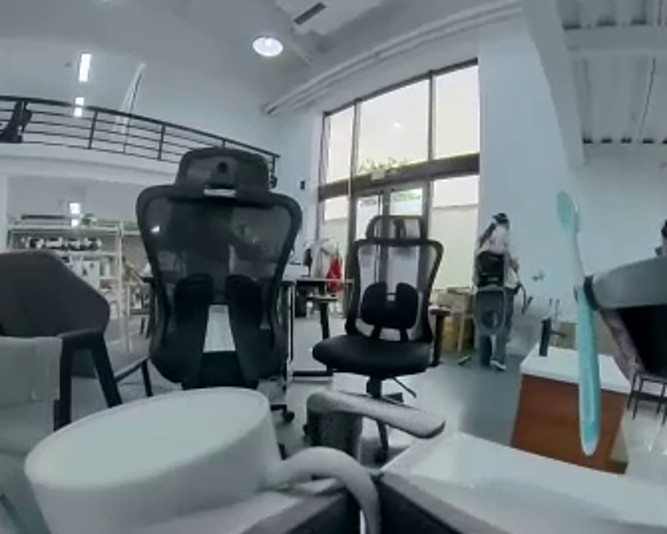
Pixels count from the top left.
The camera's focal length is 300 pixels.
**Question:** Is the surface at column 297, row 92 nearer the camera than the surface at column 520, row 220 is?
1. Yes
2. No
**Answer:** 2

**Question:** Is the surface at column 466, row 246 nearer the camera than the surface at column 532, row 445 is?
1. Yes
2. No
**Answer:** 2

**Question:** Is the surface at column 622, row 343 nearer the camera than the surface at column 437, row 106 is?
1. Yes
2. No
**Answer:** 1

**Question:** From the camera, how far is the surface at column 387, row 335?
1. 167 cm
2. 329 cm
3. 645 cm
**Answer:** 1

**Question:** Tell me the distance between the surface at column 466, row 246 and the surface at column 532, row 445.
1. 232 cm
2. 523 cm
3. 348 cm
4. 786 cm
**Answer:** 3

